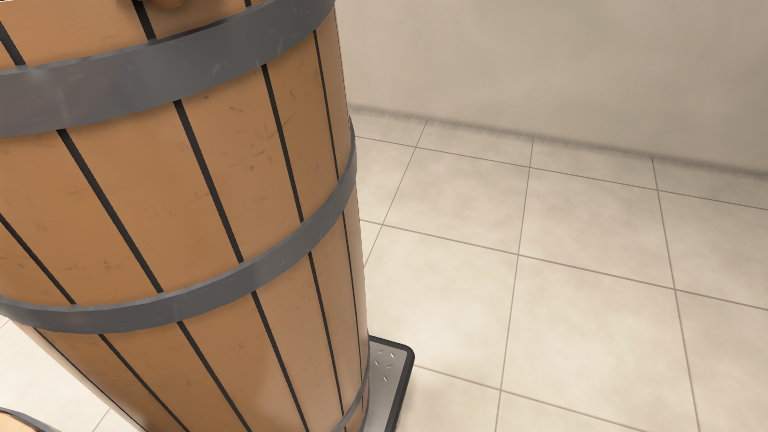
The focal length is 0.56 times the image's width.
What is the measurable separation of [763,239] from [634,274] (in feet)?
1.600

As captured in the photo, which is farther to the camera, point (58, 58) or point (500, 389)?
point (500, 389)

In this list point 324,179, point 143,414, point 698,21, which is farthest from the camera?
point 698,21

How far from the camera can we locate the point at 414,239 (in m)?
1.442

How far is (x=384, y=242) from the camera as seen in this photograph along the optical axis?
1.435m

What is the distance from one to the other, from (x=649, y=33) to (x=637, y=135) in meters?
0.393

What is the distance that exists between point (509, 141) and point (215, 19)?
1698mm

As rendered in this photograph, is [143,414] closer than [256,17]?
No

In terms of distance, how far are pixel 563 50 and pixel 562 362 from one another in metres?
1.058

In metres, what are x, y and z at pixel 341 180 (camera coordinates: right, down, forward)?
(-0.039, -0.033, 0.406)

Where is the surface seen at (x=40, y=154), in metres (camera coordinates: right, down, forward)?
(-0.178, -0.032, 0.229)

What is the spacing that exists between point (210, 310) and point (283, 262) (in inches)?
2.61

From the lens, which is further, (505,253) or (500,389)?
(505,253)

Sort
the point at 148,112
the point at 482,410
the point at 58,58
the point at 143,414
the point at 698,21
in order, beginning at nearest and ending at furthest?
the point at 58,58 → the point at 148,112 → the point at 143,414 → the point at 482,410 → the point at 698,21

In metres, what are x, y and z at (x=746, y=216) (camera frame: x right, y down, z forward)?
(1.230, 0.002, 1.498)

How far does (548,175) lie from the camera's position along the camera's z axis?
1.658 m

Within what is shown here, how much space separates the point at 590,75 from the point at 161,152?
1655 mm

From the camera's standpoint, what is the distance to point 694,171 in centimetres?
166.5

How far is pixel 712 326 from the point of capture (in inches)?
47.63

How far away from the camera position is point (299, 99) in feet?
1.015

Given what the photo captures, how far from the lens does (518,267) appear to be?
1358 millimetres

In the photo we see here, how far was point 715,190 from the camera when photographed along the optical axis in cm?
159.0

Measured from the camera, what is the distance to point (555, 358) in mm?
1150
